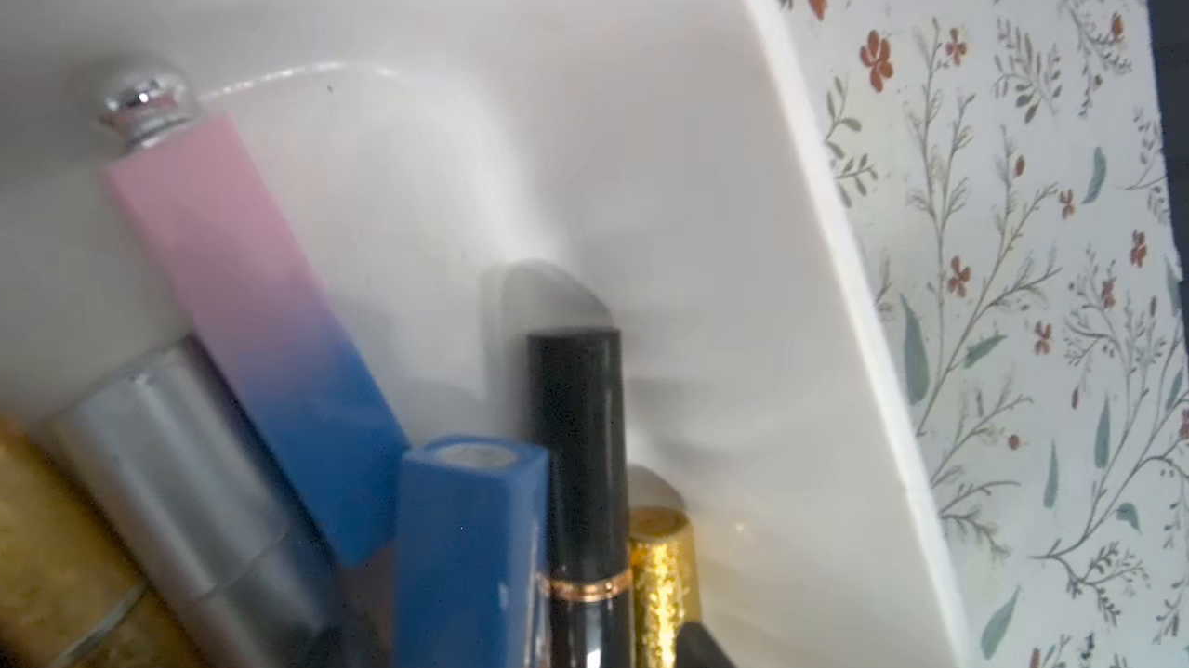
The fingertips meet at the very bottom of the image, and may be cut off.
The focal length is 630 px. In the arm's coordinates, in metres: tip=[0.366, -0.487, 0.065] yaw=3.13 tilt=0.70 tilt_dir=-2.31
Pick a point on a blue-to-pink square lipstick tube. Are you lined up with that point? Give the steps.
Blue-to-pink square lipstick tube: pixel (462, 575)
Going straight down, the gripper lands at: (505, 656)
Gap right in the picture ≈ -0.010 m
Gap up in the picture ≈ 0.014 m
Picture right, in the arm's axes = (cos(yaw), sin(yaw)) = (cos(3.13), sin(3.13)) = (-1.000, 0.012)
Picture up, in the arm's axes = (-sin(yaw), cos(yaw)) = (-0.012, -1.000)
Move = gap right × picture right + gap up × picture up = -0.010 × (-1.000, 0.012) + 0.014 × (-0.012, -1.000) = (0.010, -0.014) m
Goal = tip + move = (0.366, -0.487) + (0.010, -0.014) = (0.376, -0.501) m
Distance to move = √(0.010² + (-0.014)²) = 0.017 m
Lined up (within 0.02 m)? 0.017 < 0.02, so yes
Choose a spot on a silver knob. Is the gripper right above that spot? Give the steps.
Silver knob: pixel (142, 96)
Going straight down, the gripper lands at: (505, 656)
Gap right in the picture ≈ -0.050 m
Gap up in the picture ≈ 0.076 m
Picture right, in the arm's axes = (cos(yaw), sin(yaw)) = (cos(3.13), sin(3.13)) = (-1.000, 0.012)
Picture up, in the arm's axes = (-sin(yaw), cos(yaw)) = (-0.012, -1.000)
Move = gap right × picture right + gap up × picture up = -0.050 × (-1.000, 0.012) + 0.076 × (-0.012, -1.000) = (0.049, -0.077) m
Goal = tip + move = (0.366, -0.487) + (0.049, -0.077) = (0.415, -0.564) m
Distance to move = √(0.049² + (-0.077)²) = 0.091 m
Lined up (within 0.02 m)? 0.091 ≥ 0.02, so no
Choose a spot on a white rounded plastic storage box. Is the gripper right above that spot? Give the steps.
White rounded plastic storage box: pixel (811, 150)
Going straight down, the gripper lands at: (505, 656)
Gap right in the picture ≈ 0.028 m
Gap up in the picture ≈ 0.068 m
Picture right, in the arm's axes = (cos(yaw), sin(yaw)) = (cos(3.13), sin(3.13)) = (-1.000, 0.012)
Picture up, in the arm's axes = (-sin(yaw), cos(yaw)) = (-0.012, -1.000)
Move = gap right × picture right + gap up × picture up = 0.028 × (-1.000, 0.012) + 0.068 × (-0.012, -1.000) = (-0.029, -0.068) m
Goal = tip + move = (0.366, -0.487) + (-0.029, -0.068) = (0.337, -0.555) m
Distance to move = √((-0.029)² + (-0.068)²) = 0.074 m
Lined up (within 0.02 m)? 0.074 ≥ 0.02, so no
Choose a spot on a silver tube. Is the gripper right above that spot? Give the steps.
Silver tube: pixel (192, 499)
Going straight down, the gripper lands at: (505, 656)
Gap right in the picture ≈ -0.042 m
Gap up in the picture ≈ 0.024 m
Picture right, in the arm's axes = (cos(yaw), sin(yaw)) = (cos(3.13), sin(3.13)) = (-1.000, 0.012)
Picture up, in the arm's axes = (-sin(yaw), cos(yaw)) = (-0.012, -1.000)
Move = gap right × picture right + gap up × picture up = -0.042 × (-1.000, 0.012) + 0.024 × (-0.012, -1.000) = (0.042, -0.025) m
Goal = tip + move = (0.366, -0.487) + (0.042, -0.025) = (0.408, -0.512) m
Distance to move = √(0.042² + (-0.025)²) = 0.049 m
Lined up (within 0.02 m)? 0.049 ≥ 0.02, so no
